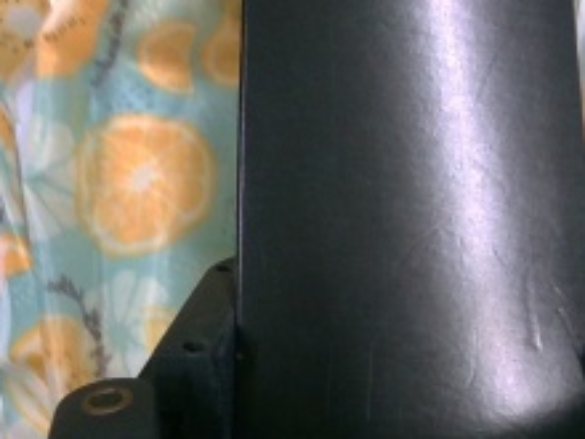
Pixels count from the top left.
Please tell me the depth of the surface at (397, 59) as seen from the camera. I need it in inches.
3.6 inches.
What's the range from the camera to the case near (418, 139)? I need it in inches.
About 3.4 inches.
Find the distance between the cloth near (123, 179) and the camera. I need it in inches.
It's 7.8 inches away.
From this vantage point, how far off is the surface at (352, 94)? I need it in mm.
Close to 91 millimeters.
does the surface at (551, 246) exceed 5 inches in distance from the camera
No.
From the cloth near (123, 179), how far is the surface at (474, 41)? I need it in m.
approx 0.137 meters
